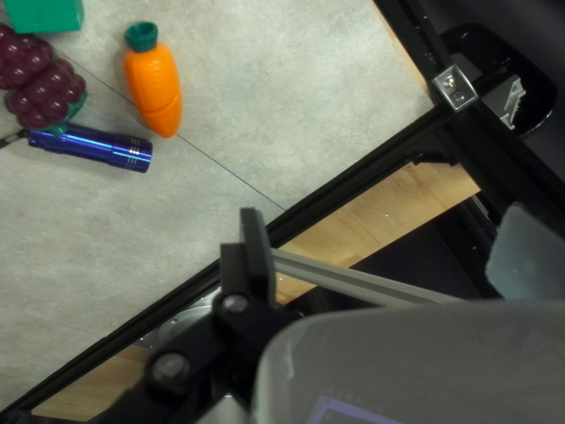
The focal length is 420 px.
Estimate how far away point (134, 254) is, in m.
0.441
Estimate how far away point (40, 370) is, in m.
0.595
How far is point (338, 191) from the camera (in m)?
0.398
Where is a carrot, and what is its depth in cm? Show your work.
Position in the image: (152, 74)
Edge pixels: (129, 86), (178, 73)
Size in the image = √((178 - 129)² + (86 - 73)²) = 51 px
Actual size ≈ 3.3 cm
Distance from the camera = focal length × actual size / size in the image = 420 × 3.3 / 51 = 27.2 cm
